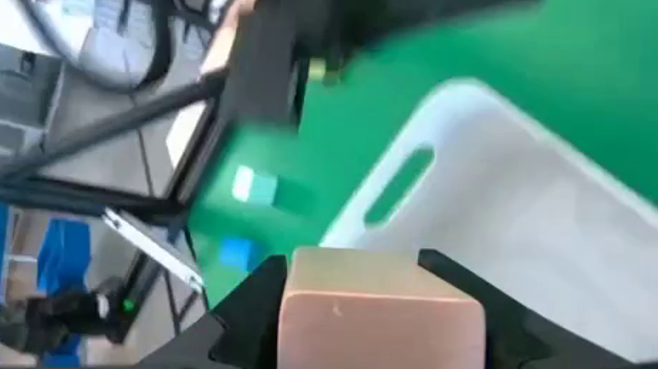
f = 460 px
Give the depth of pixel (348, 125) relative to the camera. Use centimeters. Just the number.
38.0
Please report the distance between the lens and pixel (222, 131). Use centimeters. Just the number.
53.8
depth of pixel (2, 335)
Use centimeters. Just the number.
59.4
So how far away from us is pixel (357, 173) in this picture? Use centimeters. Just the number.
36.1
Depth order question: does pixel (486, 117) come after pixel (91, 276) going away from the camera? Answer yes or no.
no
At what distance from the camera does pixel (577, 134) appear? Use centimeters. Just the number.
24.0
